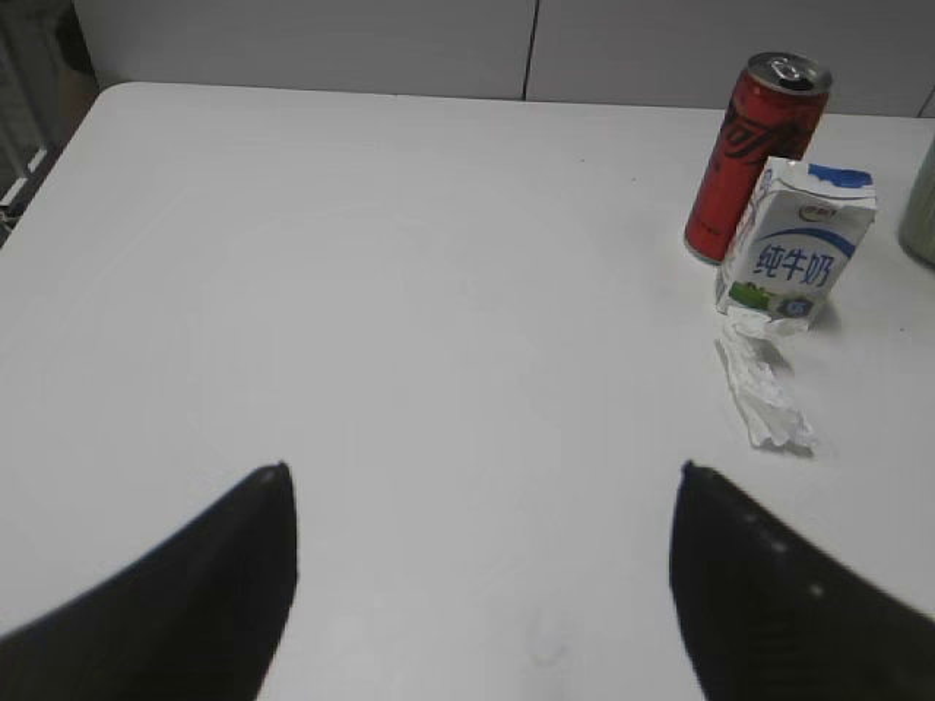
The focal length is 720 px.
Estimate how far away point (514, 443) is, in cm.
41.1
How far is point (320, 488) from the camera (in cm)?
38.1
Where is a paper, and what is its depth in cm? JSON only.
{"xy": [777, 424], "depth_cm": 42.2}
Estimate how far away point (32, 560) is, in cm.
34.3
